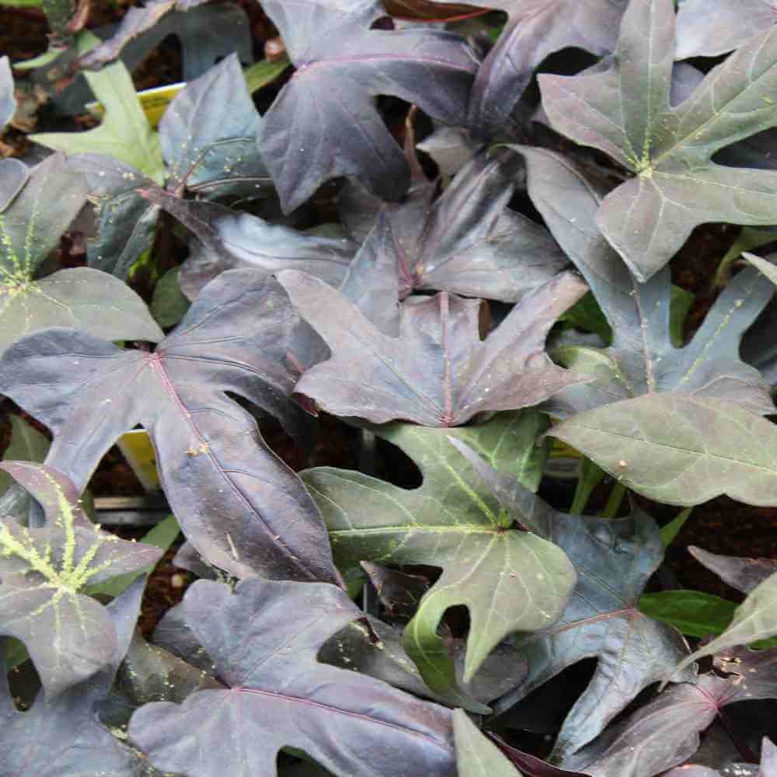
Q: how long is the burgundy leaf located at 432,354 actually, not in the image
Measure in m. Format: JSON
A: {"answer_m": 0.091}
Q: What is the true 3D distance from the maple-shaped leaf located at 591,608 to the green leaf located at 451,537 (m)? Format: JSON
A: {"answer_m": 0.049}
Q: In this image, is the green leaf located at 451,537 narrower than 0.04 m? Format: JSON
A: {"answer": false}
